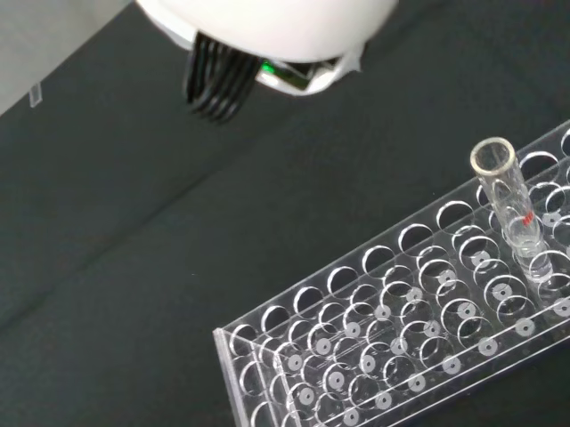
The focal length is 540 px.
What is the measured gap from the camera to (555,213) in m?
0.32

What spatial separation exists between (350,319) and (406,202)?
0.10 meters

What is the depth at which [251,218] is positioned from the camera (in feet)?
1.51

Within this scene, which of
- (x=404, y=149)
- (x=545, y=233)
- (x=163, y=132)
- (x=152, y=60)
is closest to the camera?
(x=545, y=233)

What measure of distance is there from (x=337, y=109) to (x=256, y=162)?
8.6 centimetres

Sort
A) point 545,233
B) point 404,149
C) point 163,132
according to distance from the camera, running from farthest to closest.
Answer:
point 163,132
point 404,149
point 545,233

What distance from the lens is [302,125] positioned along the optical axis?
473mm

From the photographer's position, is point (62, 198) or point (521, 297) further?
point (62, 198)

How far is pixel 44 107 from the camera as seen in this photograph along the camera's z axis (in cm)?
70.3

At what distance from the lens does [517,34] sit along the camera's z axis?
404 millimetres

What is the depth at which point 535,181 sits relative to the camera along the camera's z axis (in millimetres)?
323

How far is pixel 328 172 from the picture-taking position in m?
0.44

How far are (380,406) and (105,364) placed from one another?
0.25 meters

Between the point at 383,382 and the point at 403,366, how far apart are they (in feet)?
0.06

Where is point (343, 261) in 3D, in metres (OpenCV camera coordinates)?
(0.033, 0.028, 0.319)

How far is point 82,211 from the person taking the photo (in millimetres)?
578

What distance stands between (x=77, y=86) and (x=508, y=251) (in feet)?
1.83

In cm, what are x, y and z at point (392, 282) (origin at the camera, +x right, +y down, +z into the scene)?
(6.8, 4.4, 35.4)

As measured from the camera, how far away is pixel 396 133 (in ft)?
1.38

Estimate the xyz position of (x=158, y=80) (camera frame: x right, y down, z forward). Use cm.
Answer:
(-14.3, -14.8, 60.3)

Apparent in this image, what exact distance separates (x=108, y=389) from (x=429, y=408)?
273 mm

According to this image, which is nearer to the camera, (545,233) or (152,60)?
(545,233)
